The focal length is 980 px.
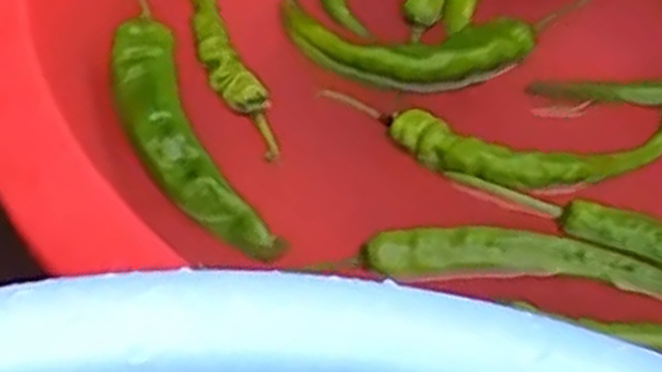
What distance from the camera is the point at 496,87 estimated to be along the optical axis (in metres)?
0.533

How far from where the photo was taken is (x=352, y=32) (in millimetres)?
538

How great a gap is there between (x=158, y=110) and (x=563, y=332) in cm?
26.8

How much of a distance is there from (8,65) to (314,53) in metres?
0.178

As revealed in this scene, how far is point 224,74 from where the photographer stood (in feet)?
1.663

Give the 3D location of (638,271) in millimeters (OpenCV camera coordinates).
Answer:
(139, 39, 452)

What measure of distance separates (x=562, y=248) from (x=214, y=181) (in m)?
0.164

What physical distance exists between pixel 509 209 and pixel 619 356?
0.207 metres

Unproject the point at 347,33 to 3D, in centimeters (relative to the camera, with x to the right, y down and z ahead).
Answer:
(0.9, -8.3, 53.8)

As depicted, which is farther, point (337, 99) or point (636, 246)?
point (337, 99)

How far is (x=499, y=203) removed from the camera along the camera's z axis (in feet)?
1.549

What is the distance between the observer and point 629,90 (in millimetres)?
523

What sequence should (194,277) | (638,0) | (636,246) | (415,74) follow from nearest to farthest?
(194,277) < (636,246) < (415,74) < (638,0)

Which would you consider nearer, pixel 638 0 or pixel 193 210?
pixel 193 210

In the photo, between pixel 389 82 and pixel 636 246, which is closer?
pixel 636 246

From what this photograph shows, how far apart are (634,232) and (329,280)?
0.230 m

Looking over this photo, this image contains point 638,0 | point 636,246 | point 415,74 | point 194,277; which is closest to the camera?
point 194,277

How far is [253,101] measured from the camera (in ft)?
1.641

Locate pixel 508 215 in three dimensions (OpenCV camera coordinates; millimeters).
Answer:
(84, 14, 470)

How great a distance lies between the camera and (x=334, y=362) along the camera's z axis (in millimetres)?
267

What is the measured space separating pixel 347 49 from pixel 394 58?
0.089 feet

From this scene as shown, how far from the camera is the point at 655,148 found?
0.503 meters

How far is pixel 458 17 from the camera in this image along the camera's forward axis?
1.826ft
